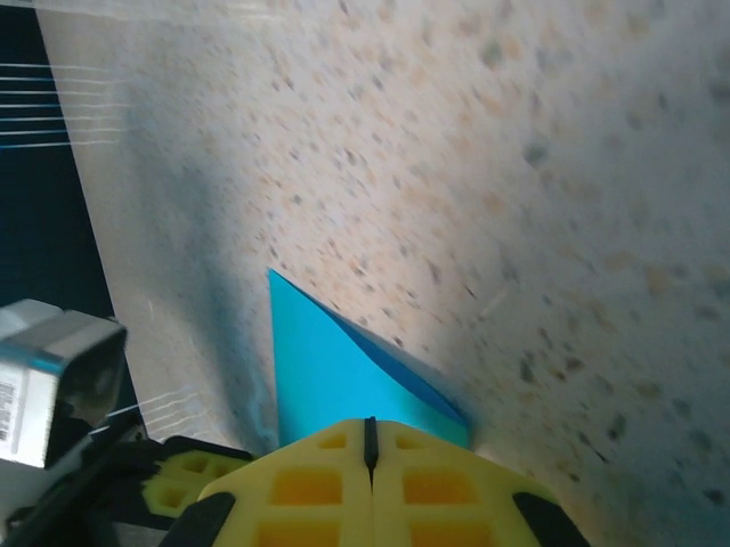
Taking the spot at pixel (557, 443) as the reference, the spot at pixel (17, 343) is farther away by 64 mm.
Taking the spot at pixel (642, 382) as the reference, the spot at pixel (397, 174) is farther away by 31 mm.
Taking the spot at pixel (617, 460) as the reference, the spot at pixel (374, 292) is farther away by 41 mm.
